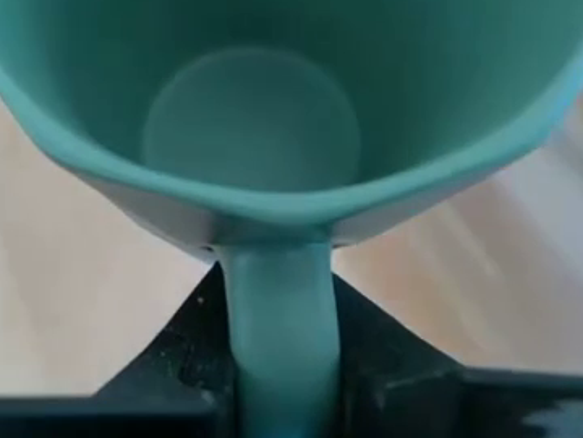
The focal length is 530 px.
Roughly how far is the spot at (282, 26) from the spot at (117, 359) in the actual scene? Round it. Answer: 22 centimeters
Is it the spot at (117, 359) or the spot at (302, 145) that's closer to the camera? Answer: the spot at (302, 145)
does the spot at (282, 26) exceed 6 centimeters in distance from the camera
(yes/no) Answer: yes
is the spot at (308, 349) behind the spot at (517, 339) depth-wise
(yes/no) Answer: no
